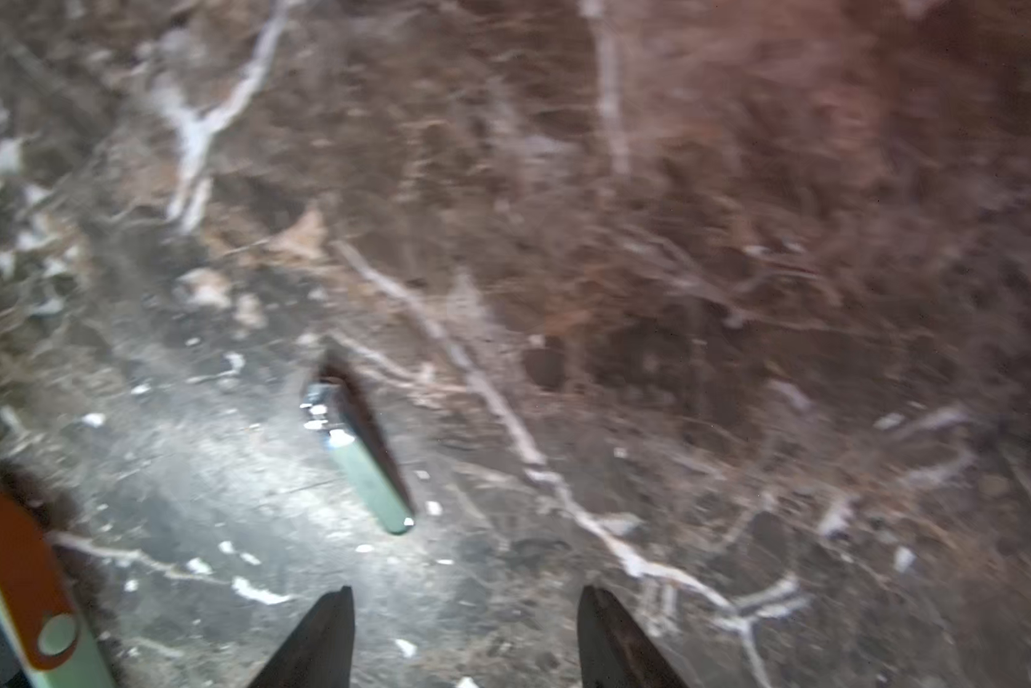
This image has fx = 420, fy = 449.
(1) Quick question, how long is the small clipper in inches?
Solution: approx. 2.3 in
(2) In this picture, how far from the camera is the small clipper in inches?
Solution: approx. 5.3 in
